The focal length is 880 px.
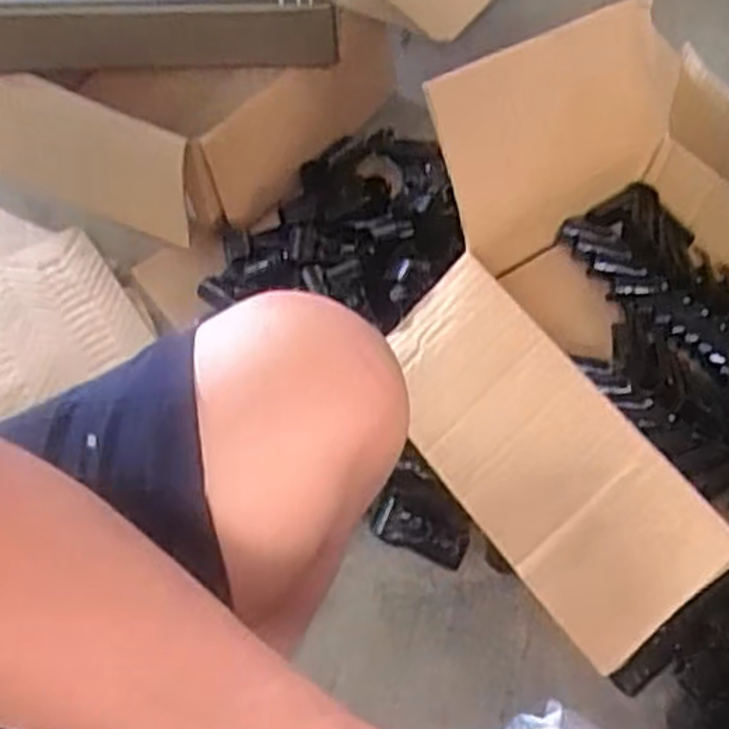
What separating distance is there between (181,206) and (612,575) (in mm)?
630

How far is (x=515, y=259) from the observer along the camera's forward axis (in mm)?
811

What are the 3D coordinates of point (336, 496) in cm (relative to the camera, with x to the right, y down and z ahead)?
(-1.2, 6.5, 45.8)

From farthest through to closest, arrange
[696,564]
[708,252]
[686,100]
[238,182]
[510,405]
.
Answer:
1. [238,182]
2. [708,252]
3. [686,100]
4. [510,405]
5. [696,564]

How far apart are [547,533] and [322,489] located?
0.255 meters

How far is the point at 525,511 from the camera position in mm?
655

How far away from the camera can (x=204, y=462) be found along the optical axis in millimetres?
429

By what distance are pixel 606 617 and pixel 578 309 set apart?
29.2 cm

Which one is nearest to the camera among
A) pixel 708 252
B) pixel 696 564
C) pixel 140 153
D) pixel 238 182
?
pixel 696 564

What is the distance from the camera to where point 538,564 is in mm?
645

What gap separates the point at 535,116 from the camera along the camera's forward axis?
71.4cm

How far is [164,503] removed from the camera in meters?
0.431

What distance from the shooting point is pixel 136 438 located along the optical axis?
438 mm

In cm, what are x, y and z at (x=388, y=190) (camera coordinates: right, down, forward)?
(2.7, -19.5, 97.7)

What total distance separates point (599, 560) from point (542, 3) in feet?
3.030

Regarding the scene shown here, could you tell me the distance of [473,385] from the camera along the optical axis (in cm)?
68.8

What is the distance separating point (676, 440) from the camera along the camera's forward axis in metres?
0.706

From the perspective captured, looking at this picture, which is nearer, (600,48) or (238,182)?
(600,48)

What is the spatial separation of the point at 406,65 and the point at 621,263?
0.433m

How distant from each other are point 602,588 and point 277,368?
323mm

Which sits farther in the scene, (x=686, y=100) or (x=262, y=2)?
(x=262, y=2)

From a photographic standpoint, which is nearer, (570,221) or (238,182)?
(570,221)

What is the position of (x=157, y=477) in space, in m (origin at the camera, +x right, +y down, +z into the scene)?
(-0.092, 0.050, 0.429)
